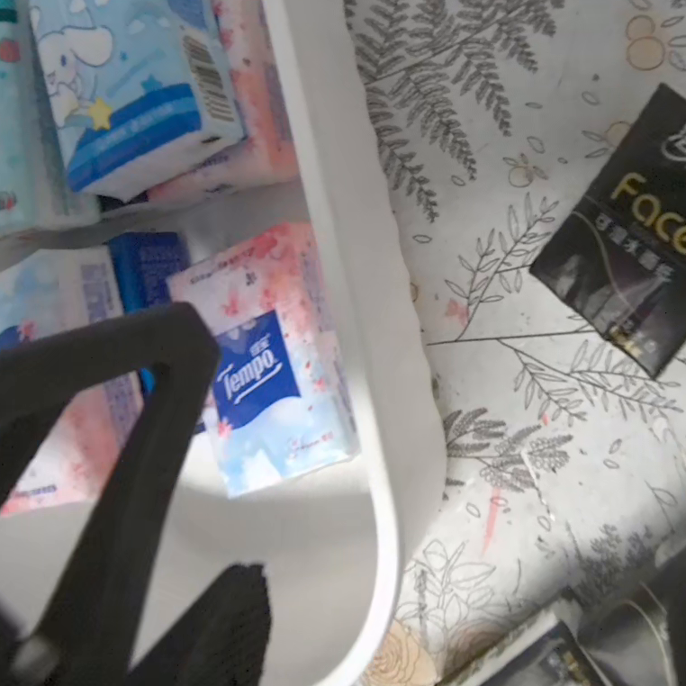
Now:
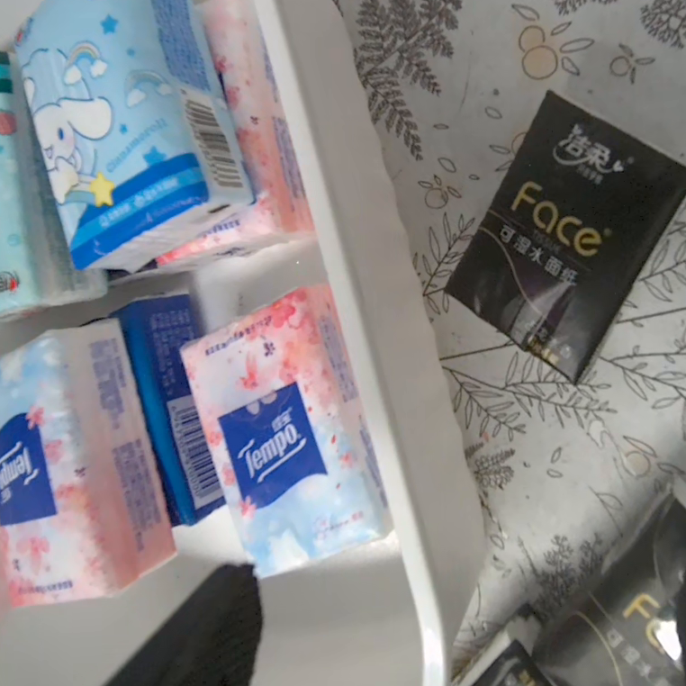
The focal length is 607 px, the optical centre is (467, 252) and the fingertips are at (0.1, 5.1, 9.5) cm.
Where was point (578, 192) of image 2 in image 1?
[683, 189]
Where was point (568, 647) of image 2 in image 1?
[616, 634]
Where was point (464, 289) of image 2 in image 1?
[549, 271]
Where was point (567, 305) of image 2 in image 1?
[658, 301]
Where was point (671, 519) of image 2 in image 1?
out of view
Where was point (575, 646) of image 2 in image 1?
[624, 634]
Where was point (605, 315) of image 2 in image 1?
out of view
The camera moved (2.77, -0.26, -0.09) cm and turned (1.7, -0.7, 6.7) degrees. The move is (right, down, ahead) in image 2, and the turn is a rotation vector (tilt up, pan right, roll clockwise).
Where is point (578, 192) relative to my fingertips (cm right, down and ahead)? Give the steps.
Same point in image 1: (683, 189)
Lens distortion: small
Without the rotation = (683, 189) rotated by (-1.7, 0.7, -6.7) degrees = (683, 182)
Disparity in x = 683 - 578 = 105 px
Pixels from centre = 683 - 467 = 216 px
Depth = (focal length * move right - pixels from centre * move ahead) / disparity = (607 * 2.77 - 216 * (-0.09)) / 105 = (1681.39 - (-19.44)) / 105 = 1700.83 / 105 = 16.2 cm
Right of the camera = (x - centre x) * depth / focal length = (578 - 467) * 16.2 / 607 = 3.0 cm
Down from the camera = (y - centre y) * depth / focal length = (192 - 252) * 16.2 / 607 = -1.6 cm
Offset = (right, down, depth) - fingertips = (3.0, -1.6, 16.2) - (0.1, 5.1, 9.5) = (2.9, -6.7, 6.7) cm
Would the fingertips close on that exact spot? no
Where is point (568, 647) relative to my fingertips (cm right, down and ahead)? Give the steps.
Same point in image 1: (616, 634)
Lens distortion: small
Without the rotation = (616, 634) rotated by (-1.7, 0.7, -6.7) degrees = (672, 640)
Disparity in x = 672 - 568 = 104 px
Pixels from centre = 672 - 467 = 205 px
Depth = (focal length * move right - pixels from centre * move ahead) / disparity = (607 * 2.77 - 205 * (-0.09)) / 104 = (1681.39 - (-18.45)) / 104 = 1699.84 / 104 = 16.3 cm
Right of the camera ~ 2.7 cm
Down from the camera ~ 9.9 cm
Offset = (right, down, depth) - fingertips = (2.7, 9.9, 16.3) - (0.1, 5.1, 9.5) = (2.6, 4.8, 6.8) cm
Would the fingertips close on that exact spot? no
